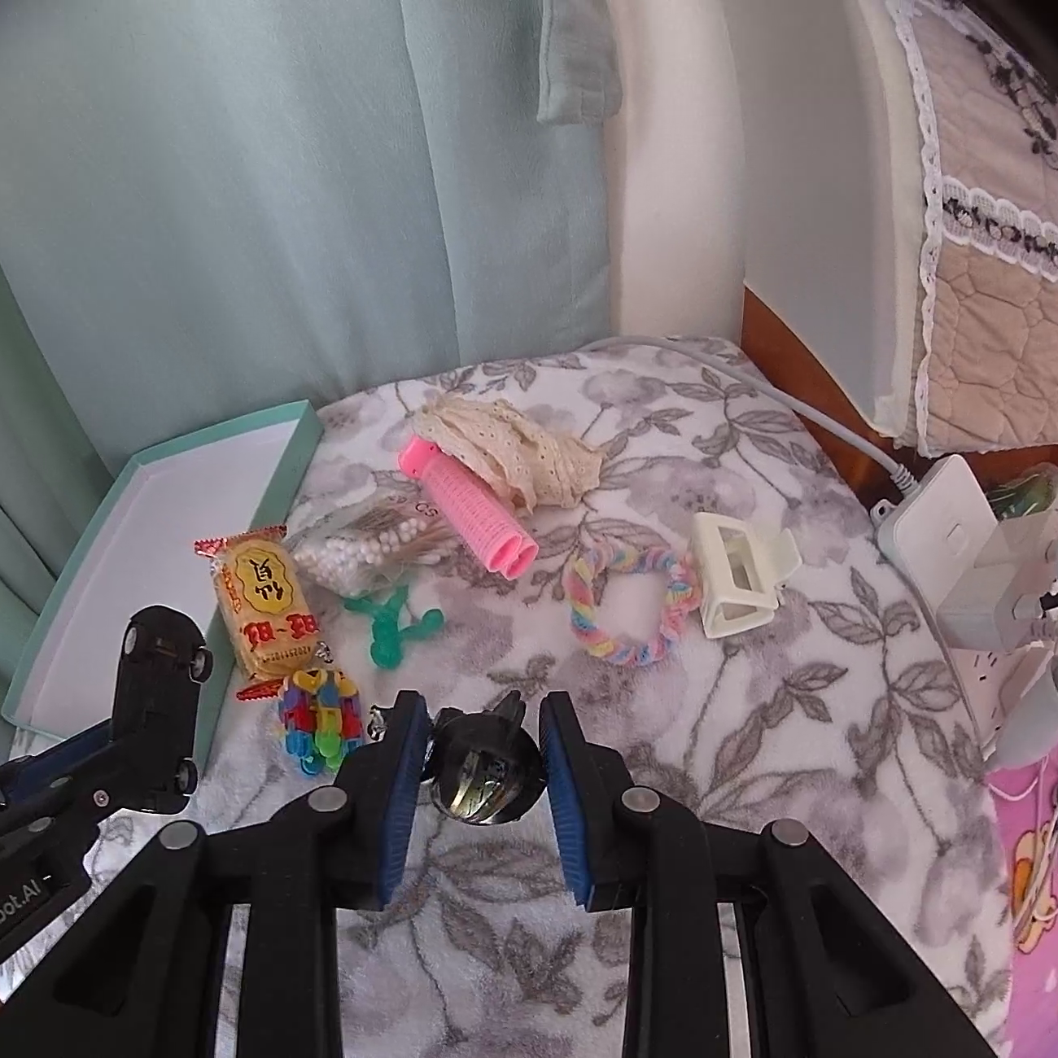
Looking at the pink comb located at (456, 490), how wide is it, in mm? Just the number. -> 24
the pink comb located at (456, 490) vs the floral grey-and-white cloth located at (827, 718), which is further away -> pink comb
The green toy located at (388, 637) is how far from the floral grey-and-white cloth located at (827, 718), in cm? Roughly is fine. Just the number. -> 21
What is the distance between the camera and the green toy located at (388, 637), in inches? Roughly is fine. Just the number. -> 9
